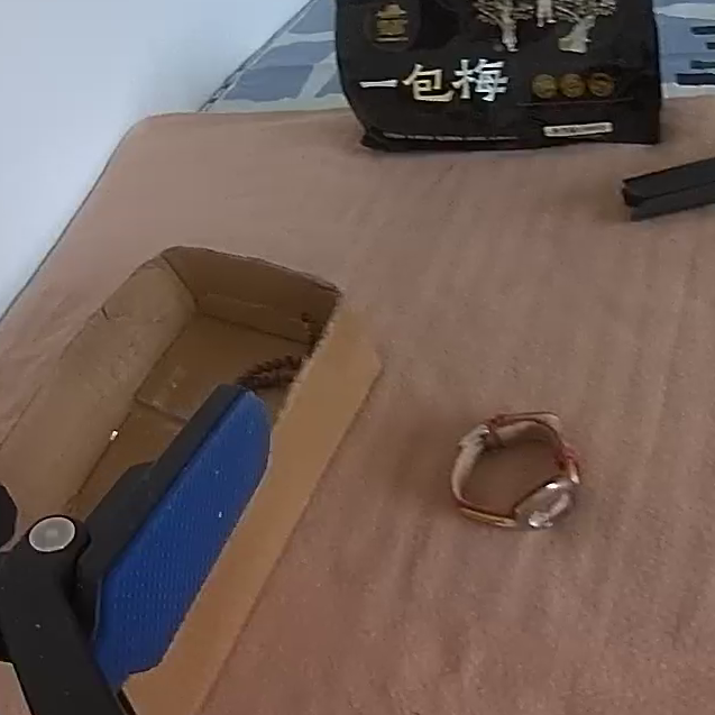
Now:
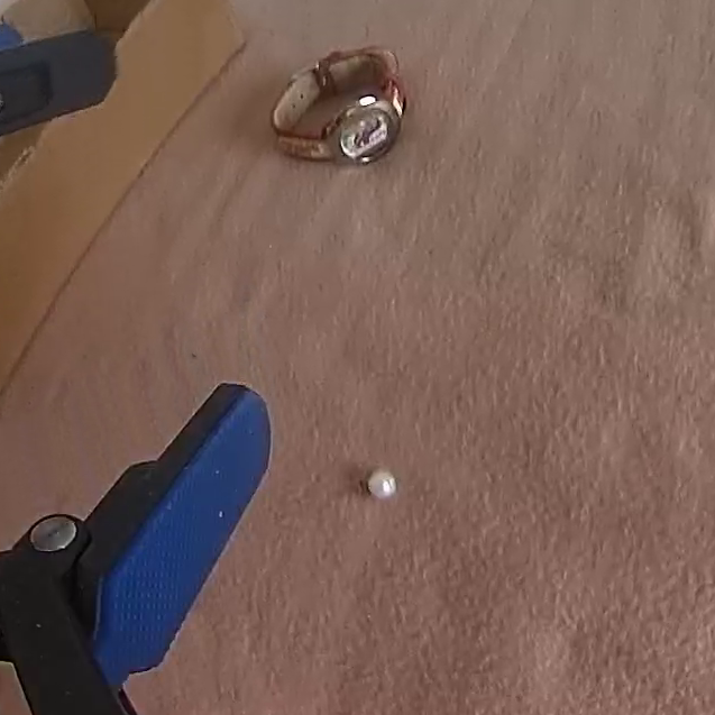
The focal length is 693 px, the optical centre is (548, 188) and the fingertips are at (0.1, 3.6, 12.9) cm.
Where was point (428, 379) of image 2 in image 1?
out of view
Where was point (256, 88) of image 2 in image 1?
[411, 431]
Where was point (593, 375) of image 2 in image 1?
out of view
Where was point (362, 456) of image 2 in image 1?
out of view
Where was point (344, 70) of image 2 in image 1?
[510, 432]
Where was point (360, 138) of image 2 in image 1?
[544, 511]
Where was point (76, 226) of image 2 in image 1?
[253, 577]
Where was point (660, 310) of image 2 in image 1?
out of view
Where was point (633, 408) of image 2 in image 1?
out of view
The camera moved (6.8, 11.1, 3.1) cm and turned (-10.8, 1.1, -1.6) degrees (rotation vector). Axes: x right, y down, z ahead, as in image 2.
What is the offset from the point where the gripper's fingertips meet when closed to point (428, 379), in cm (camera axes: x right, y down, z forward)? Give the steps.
Same point in image 1: out of view, so can't triangulate
Estimated depth: about 21.6 cm
Right of the camera: about -3.9 cm
Down from the camera: about 6.2 cm
From the fingertips = (right, down, depth) - fingertips = (-3.9, 6.2, 21.6) - (0.1, 3.6, 12.9) = (-4.0, 2.6, 8.7) cm
Between the fingers? no
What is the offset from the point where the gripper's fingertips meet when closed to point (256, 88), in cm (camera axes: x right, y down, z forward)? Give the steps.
Same point in image 1: (411, 431)
Lens distortion: too large to triangulate
Estimated depth: about 33.0 cm
Right of the camera: about -15.0 cm
Down from the camera: about -5.2 cm
From the fingertips = (right, down, depth) - fingertips = (-15.0, -5.2, 33.0) - (0.1, 3.6, 12.9) = (-15.1, -8.8, 20.1) cm
Between the fingers? no
